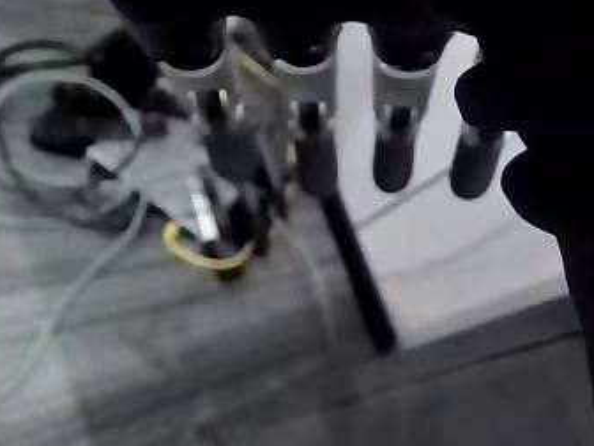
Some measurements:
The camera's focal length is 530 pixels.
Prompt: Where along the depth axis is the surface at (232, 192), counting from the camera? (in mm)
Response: Maybe 779 mm.

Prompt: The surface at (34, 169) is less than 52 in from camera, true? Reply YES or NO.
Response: YES

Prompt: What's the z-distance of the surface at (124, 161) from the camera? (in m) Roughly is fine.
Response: 0.71 m from the camera.

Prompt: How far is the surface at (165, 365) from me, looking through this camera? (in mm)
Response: I'd say 669 mm.

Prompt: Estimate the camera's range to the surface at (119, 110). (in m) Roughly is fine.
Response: I'd say 0.73 m.

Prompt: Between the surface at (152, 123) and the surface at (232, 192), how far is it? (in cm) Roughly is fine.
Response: That's roughly 13 cm.

